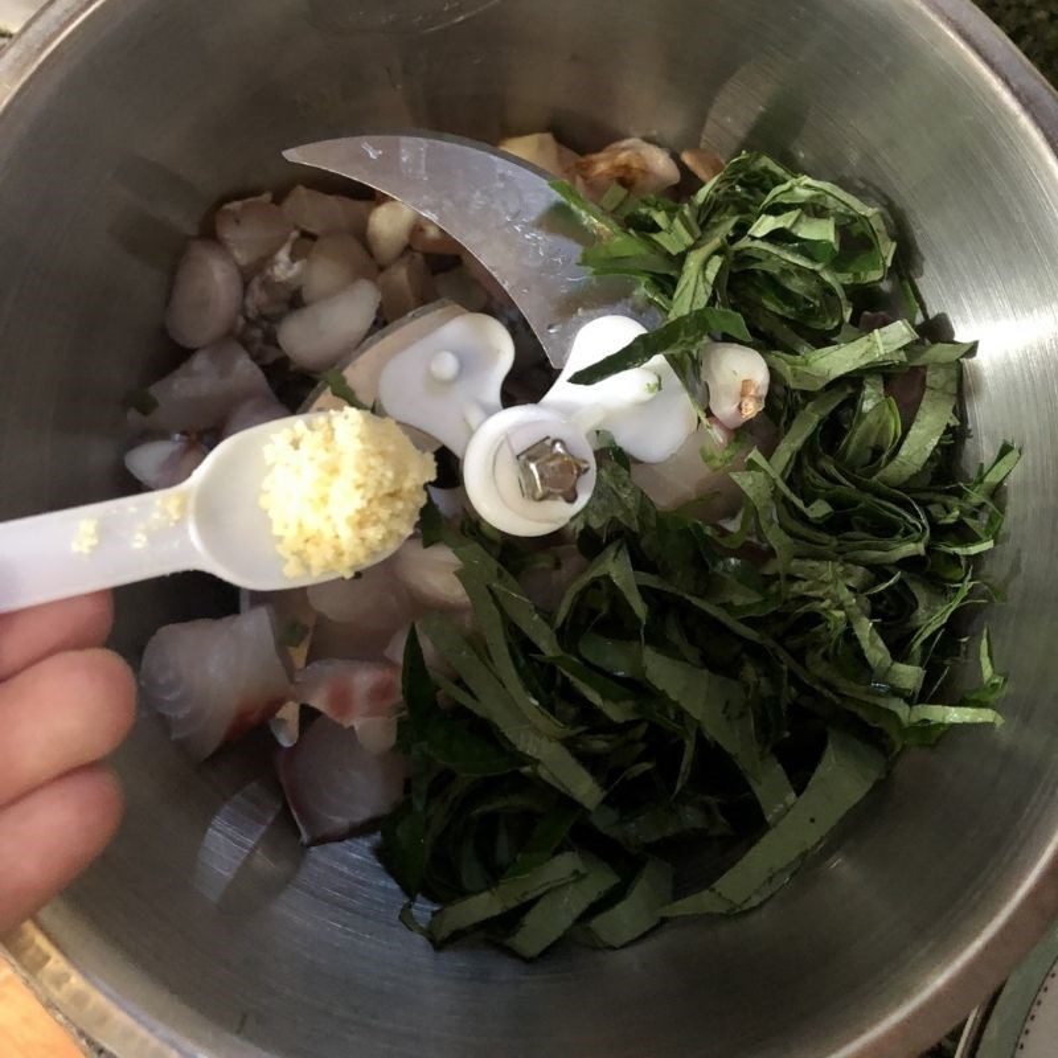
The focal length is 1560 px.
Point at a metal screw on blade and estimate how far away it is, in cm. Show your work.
Location: (550, 471)
Endpoints: (519, 458), (577, 482)
Apparent size = √((577 − 519)² + (482 − 458)²) = 63 px
True size ≈ 1.1 cm
Depth = focal length × true size / apparent size = 1560 × 1.1 / 63 = 27.2 cm
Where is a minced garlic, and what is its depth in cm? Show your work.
Location: (343, 491)
Endpoints: (278, 550), (405, 434)
Apparent size = √((405 − 278)² + (550 − 434)²) = 172 px
True size ≈ 2.7 cm
Depth = focal length × true size / apparent size = 1560 × 2.7 / 172 = 24.5 cm
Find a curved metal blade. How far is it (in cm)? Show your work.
Location: (491, 222)
Endpoints: (324, 140), (655, 325)
Apparent size = √((655 − 324)² + (325 − 140)²) = 379 px
True size ≈ 6.9 cm
Depth = focal length × true size / apparent size = 1560 × 6.9 / 379 = 28.4 cm
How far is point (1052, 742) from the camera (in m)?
0.244
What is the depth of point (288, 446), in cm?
24.4
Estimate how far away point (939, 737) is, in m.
0.263
